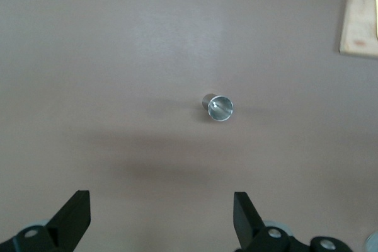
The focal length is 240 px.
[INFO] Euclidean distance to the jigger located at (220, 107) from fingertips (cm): 33.3
